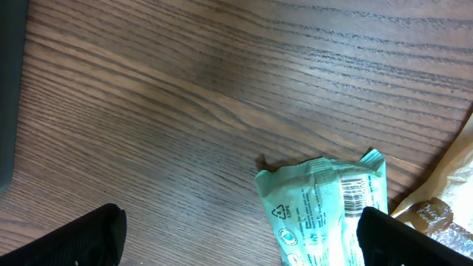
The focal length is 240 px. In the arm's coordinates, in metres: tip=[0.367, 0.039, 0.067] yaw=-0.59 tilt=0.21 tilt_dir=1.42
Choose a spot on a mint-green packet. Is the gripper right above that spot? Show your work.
Mint-green packet: pixel (318, 192)
Going straight down, the gripper lands at: (246, 154)
Offset right in the image ~ 0.045 m
Offset up in the image ~ -0.015 m
Image right, in the arm's axes = (cos(yaw), sin(yaw)) = (cos(-0.59), sin(-0.59)) = (0.831, -0.556)
Image up, in the arm's axes = (-sin(yaw), cos(yaw)) = (0.556, 0.831)
Move = offset right * image right + offset up * image up = 0.045 * (0.831, -0.556) + (-0.015) * (0.556, 0.831) = (0.029, -0.037) m
Goal = tip + move = (0.367, 0.039) + (0.029, -0.037) = (0.396, 0.002) m
Distance to move = sqrt(0.029**2 + (-0.037)**2) = 0.047 m
Lined up (within 0.02 m)? 0.047 >= 0.02, so no
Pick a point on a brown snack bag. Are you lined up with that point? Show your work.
Brown snack bag: pixel (436, 210)
Going straight down, the gripper lands at: (246, 154)
Offset right in the image ~ 0.125 m
Offset up in the image ~ -0.030 m
Image right, in the arm's axes = (cos(yaw), sin(yaw)) = (cos(-0.59), sin(-0.59)) = (0.831, -0.556)
Image up, in the arm's axes = (-sin(yaw), cos(yaw)) = (0.556, 0.831)
Move = offset right * image right + offset up * image up = 0.125 * (0.831, -0.556) + (-0.030) * (0.556, 0.831) = (0.087, -0.094) m
Goal = tip + move = (0.367, 0.039) + (0.087, -0.094) = (0.454, -0.055) m
Distance to move = sqrt(0.087**2 + (-0.094)**2) = 0.128 m
Lined up (within 0.02 m)? 0.128 >= 0.02, so no
